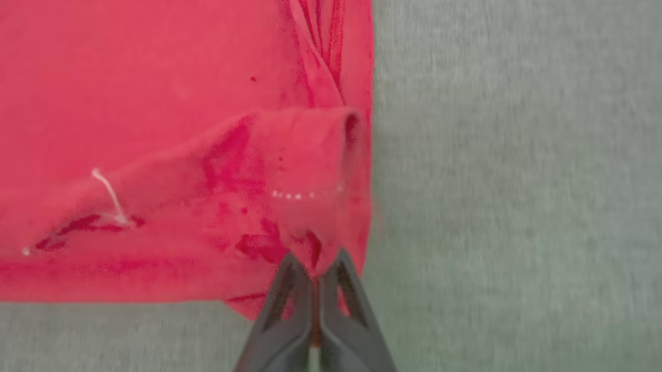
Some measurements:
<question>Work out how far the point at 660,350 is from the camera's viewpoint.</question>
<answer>It's 13.9 cm away.</answer>
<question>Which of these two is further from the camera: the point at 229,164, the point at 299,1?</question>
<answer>The point at 299,1 is farther.</answer>
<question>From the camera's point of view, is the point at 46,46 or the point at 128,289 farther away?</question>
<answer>I think the point at 46,46.</answer>
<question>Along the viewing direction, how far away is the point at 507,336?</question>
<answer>The point at 507,336 sits about 14.3 cm away.</answer>
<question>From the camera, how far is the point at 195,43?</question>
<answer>17.0 cm from the camera.</answer>
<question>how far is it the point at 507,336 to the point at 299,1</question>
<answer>It's about 13.2 cm.</answer>
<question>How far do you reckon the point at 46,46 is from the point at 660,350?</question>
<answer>Looks like 23.8 cm.</answer>
